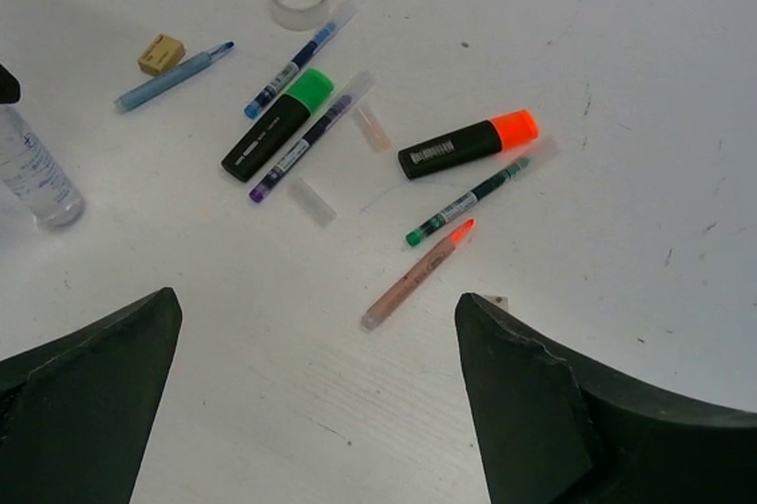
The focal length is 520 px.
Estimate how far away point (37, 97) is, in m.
0.400
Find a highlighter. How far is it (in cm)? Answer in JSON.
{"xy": [492, 136], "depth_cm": 38.0}
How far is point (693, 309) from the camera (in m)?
0.348
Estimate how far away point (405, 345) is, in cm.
33.2
